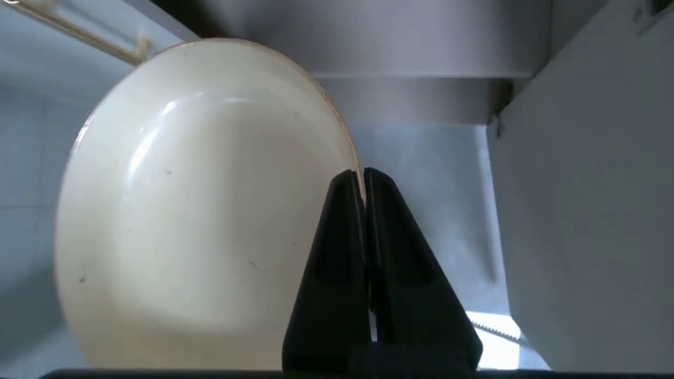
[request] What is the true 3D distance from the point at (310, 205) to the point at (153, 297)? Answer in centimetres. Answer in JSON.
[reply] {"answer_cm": 9.7}
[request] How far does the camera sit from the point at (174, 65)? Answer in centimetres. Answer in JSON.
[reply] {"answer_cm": 16.4}
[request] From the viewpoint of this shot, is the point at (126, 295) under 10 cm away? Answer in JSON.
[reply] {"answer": false}
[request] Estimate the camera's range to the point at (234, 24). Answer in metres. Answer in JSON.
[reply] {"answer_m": 0.536}
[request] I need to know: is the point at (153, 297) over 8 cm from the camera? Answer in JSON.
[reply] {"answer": true}
